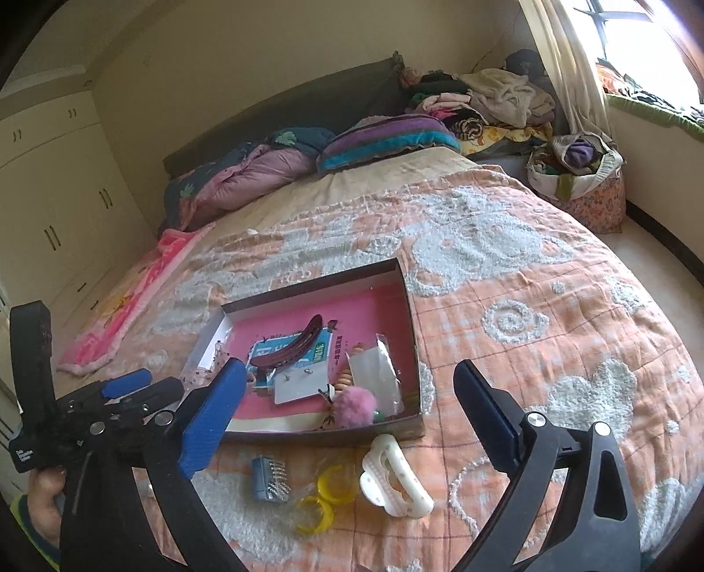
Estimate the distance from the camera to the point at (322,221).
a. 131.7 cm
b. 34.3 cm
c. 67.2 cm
c. 67.2 cm
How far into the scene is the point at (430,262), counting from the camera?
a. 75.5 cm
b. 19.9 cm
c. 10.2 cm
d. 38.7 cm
d. 38.7 cm
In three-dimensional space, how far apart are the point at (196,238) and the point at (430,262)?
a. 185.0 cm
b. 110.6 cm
b. 110.6 cm
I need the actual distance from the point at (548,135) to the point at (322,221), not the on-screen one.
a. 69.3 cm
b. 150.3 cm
b. 150.3 cm
